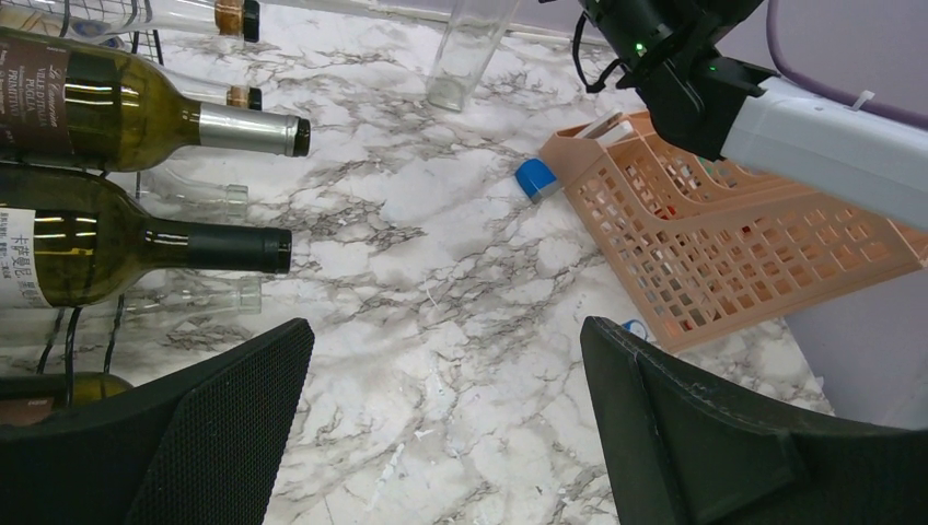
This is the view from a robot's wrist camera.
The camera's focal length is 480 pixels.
Q1. Would a move to the left bring the gripper in line with the wine bottle located at (x=94, y=114)?
A1. yep

Q2. How far must you still advance to be level with the labelled bottle located at (x=33, y=394), in centimetres? Roughly is fine. Say it as you would aloud.
A2. four centimetres

Q3. How far forward is the black cap located at (x=250, y=32), measured from the fingertips along where the gripper points, in centimetres? Roughly is fine. Say it as you would aloud.
A3. twenty-seven centimetres

Q4. Is the wine bottle located at (x=94, y=114) still farther away than 24 centimetres along the line the tool tip is pointing?
A4. nope

Q5. To grab the black cap located at (x=250, y=32), do I steer left or right?
A5. left

